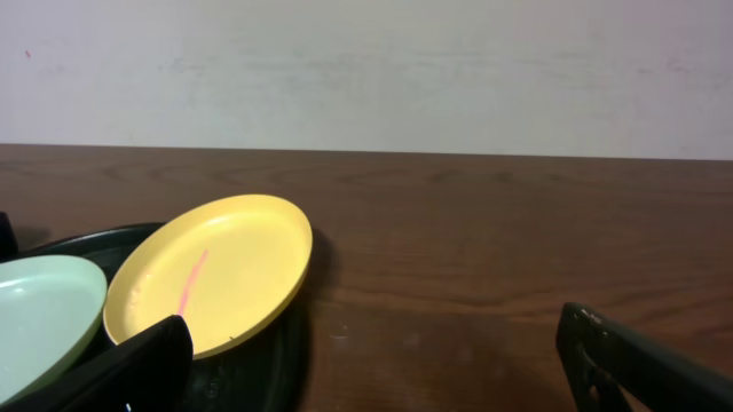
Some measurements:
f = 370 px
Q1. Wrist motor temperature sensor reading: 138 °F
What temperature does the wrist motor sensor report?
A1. The wrist motor sensor reports 138 °F.

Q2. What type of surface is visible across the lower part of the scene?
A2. It is a dark brown surface with a wood grain.

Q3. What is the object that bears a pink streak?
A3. It is a yellow plate or shallow dish.

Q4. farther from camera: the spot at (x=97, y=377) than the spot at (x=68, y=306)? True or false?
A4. False

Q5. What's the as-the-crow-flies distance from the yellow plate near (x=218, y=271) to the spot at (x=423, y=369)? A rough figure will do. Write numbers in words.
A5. Eight inches

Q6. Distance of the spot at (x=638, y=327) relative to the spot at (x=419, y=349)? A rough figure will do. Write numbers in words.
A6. Seven inches

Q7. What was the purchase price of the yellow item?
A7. Cannot tell from the photo.

